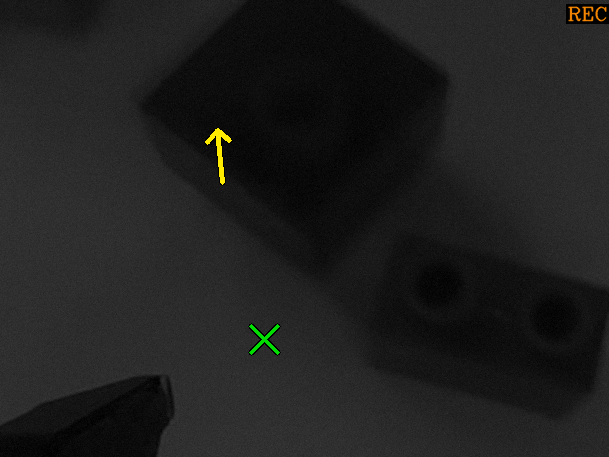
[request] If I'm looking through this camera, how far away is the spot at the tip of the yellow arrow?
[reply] 138 millimeters
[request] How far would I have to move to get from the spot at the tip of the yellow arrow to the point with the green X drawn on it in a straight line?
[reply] 33 millimeters
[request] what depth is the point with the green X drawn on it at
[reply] 143 millimeters
